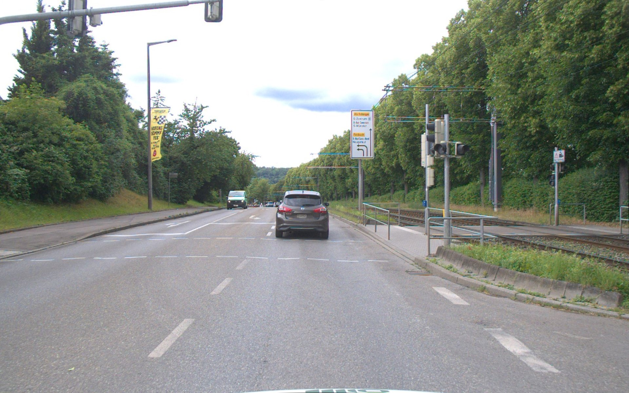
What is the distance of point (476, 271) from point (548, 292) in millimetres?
1843

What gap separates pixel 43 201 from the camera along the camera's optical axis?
2395 cm

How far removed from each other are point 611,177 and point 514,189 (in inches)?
383

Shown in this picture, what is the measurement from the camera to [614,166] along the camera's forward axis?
24453 mm

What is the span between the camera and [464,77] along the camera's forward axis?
38598 millimetres

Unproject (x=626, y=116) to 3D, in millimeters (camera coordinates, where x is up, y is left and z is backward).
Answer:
(3023, -12692, -21872)

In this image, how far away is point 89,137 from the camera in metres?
27.1

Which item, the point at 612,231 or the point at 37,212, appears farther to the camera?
the point at 37,212

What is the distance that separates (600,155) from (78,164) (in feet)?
77.3

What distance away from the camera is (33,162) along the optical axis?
22513mm

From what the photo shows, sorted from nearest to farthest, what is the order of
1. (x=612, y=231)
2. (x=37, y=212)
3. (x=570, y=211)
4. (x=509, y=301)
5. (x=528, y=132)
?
(x=509, y=301)
(x=612, y=231)
(x=37, y=212)
(x=570, y=211)
(x=528, y=132)

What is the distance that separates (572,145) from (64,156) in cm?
2291

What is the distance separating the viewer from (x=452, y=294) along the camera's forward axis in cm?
843

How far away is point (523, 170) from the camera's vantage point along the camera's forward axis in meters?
31.4

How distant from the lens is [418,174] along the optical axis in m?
55.9

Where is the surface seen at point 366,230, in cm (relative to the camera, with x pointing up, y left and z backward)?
(-135, -179, -2040)

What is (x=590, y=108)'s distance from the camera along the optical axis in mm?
22884

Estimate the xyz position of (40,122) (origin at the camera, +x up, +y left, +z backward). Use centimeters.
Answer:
(300, 1249, -2363)

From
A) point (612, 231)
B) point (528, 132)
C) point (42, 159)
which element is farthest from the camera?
point (528, 132)

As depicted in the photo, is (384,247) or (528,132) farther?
(528,132)

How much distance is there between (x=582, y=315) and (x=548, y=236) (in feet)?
40.2

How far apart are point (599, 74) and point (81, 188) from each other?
23.8 m
